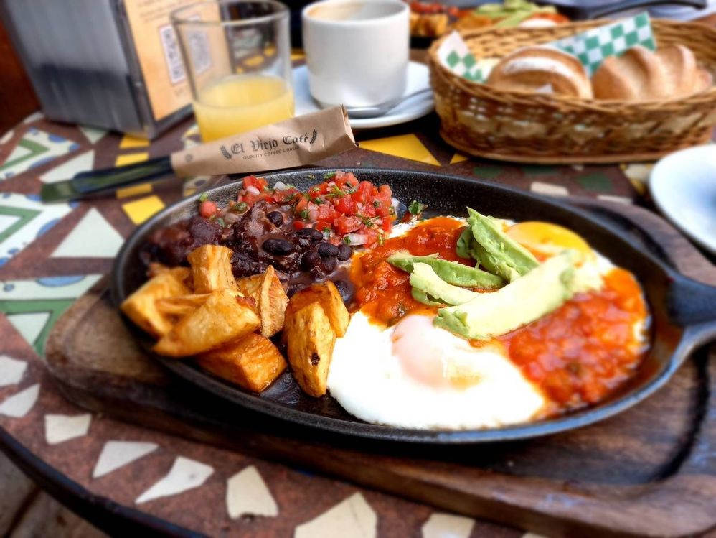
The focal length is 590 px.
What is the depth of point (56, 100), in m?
0.595
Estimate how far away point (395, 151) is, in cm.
37.6
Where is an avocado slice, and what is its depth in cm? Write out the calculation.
Location: (513, 302)
Edge pixels: (438, 326), (573, 274)
Span in pixels = √((573 − 438)² + (326 − 274)²) = 145 px
Actual span ≈ 7.2 cm
Distance from the camera = focal length × actual span / span in pixels = 590 × 7.2 / 145 = 29.3 cm
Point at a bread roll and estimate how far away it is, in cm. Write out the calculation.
Location: (542, 72)
Edge pixels: (493, 68), (588, 77)
Span in pixels = √((588 − 493)² + (77 − 68)²) = 95 px
Actual span ≈ 8.7 cm
Distance from the camera = focal length × actual span / span in pixels = 590 × 8.7 / 95 = 54.0 cm
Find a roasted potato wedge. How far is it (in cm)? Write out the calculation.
Location: (210, 326)
Edge pixels: (156, 351), (250, 307)
Span in pixels = √((250 − 156)² + (351 − 307)²) = 104 px
Actual span ≈ 5.2 cm
Distance from the camera = focal length × actual span / span in pixels = 590 × 5.2 / 104 = 29.5 cm
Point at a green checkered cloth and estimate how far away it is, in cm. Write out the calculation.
Location: (571, 44)
Edge pixels: (442, 62), (653, 34)
Span in pixels = √((653 − 442)² + (62 − 34)²) = 213 px
Actual span ≈ 22.0 cm
Distance from the camera = focal length × actual span / span in pixels = 590 × 22.0 / 213 = 60.9 cm
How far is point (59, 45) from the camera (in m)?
0.553
